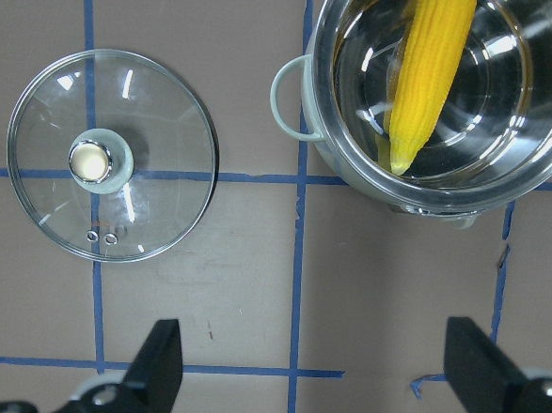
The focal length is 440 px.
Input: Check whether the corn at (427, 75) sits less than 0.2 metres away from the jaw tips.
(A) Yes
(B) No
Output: B
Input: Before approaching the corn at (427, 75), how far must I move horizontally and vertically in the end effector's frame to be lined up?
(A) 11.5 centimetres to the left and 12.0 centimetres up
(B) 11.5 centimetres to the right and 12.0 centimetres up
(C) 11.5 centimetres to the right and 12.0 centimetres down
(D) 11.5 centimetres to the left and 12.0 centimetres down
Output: B
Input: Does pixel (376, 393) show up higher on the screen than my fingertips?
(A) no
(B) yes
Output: A
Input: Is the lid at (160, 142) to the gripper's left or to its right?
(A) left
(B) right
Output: A
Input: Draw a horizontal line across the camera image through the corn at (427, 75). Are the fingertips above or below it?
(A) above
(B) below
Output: B
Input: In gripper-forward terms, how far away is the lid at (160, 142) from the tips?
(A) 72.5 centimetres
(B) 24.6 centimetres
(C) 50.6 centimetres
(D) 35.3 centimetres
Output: D
